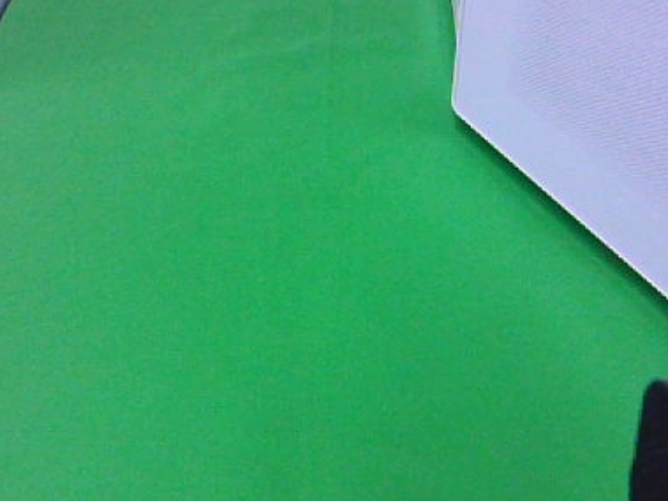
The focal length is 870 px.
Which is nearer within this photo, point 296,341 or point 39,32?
point 296,341

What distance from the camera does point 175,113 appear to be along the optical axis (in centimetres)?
56.4

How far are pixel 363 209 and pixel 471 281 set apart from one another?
0.078 metres

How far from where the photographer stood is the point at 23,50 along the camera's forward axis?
618 millimetres

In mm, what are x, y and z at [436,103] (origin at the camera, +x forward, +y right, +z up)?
(558, 65, 94)

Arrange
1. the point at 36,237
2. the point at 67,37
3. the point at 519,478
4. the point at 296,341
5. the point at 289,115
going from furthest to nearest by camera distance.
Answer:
the point at 67,37 > the point at 289,115 > the point at 36,237 > the point at 296,341 > the point at 519,478

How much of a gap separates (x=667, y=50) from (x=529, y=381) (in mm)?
162

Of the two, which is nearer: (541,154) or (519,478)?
(519,478)

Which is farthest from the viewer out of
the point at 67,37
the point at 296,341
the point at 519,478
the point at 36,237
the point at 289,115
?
the point at 67,37

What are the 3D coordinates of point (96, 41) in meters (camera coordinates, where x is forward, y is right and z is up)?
(0.621, -0.173, 0.152)

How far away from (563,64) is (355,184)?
13.8cm

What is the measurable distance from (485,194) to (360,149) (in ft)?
0.270

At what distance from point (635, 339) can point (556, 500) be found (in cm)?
9.7

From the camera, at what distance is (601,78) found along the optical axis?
417 mm

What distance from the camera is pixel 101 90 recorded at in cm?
58.3

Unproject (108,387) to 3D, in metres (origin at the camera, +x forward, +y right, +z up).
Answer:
(0.430, -0.112, -0.068)

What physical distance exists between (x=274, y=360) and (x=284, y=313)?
0.097ft

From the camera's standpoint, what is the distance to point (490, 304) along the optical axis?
0.454 meters

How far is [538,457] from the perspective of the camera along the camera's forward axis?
39.8 cm

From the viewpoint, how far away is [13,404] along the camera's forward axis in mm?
426

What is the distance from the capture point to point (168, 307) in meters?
0.461

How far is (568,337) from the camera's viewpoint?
0.439 metres

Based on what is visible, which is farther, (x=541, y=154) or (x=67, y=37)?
(x=67, y=37)
